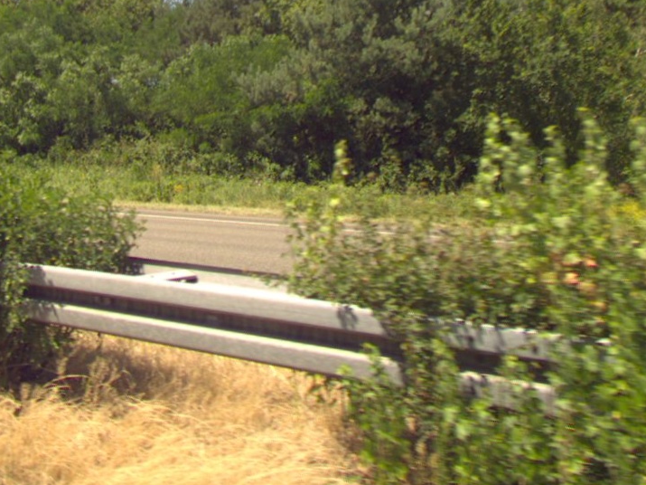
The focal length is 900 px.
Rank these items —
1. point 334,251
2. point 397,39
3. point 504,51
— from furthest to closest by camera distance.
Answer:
point 397,39 > point 504,51 > point 334,251

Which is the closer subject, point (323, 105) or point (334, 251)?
point (334, 251)

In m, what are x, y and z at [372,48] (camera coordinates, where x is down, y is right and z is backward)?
(-5.70, 1.48, -28.01)

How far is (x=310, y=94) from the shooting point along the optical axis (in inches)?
1124

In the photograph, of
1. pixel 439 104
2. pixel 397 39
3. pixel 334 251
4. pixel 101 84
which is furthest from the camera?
pixel 101 84

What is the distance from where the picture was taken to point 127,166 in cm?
3360

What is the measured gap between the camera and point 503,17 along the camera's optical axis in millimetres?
25864

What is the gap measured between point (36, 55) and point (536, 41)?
21007mm

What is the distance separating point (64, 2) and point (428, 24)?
32.4 m

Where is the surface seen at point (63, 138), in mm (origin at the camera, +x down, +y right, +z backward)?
(-3952, -10341, -35318)

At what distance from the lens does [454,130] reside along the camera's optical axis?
2871 cm

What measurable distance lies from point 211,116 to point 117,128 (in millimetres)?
5517

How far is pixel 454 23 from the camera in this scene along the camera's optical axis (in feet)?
93.9

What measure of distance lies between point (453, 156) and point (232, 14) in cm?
2488

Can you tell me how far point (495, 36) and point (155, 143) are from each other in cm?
1373

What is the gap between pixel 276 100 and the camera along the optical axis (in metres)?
29.1

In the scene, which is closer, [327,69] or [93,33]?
[327,69]

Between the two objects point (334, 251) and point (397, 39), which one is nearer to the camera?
point (334, 251)

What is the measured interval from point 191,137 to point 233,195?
20.4ft

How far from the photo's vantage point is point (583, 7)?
2788 cm

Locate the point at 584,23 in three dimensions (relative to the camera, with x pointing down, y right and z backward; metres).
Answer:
(-6.21, 7.35, -28.04)

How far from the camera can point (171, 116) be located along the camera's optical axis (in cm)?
3393

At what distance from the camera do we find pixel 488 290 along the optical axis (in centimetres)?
1105
